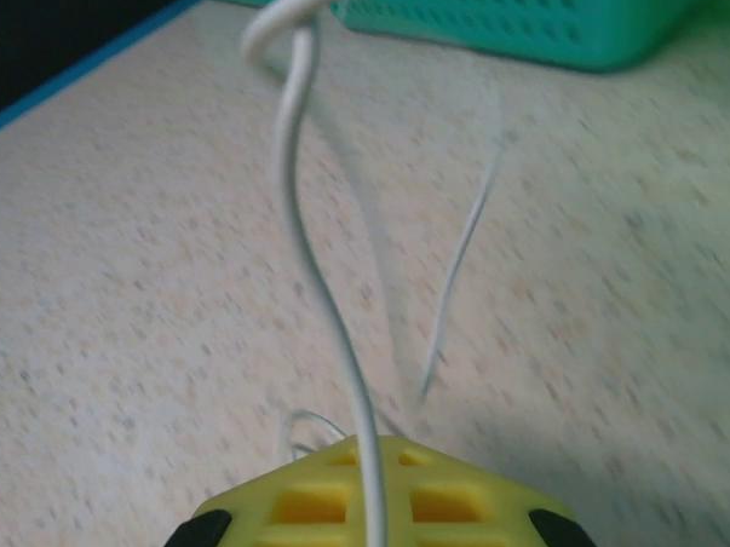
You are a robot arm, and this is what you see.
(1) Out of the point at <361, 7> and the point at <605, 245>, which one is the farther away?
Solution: the point at <361, 7>
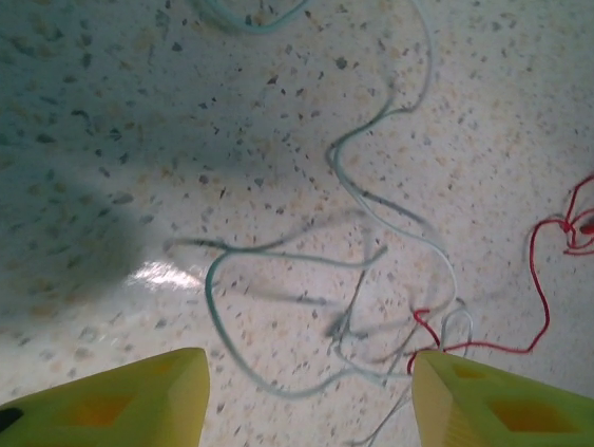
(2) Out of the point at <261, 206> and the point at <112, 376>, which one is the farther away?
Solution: the point at <261, 206>
